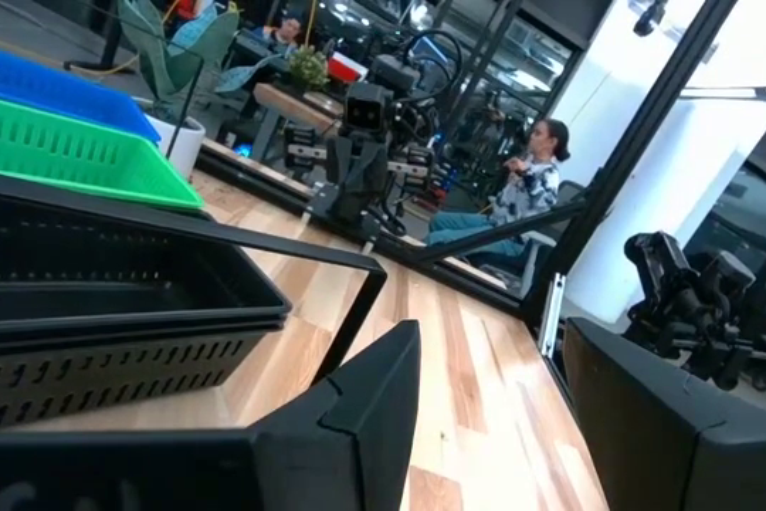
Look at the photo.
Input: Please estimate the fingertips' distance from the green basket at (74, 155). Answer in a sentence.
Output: The straight-line distance between the gripper tips and the green basket is 37.1 cm.
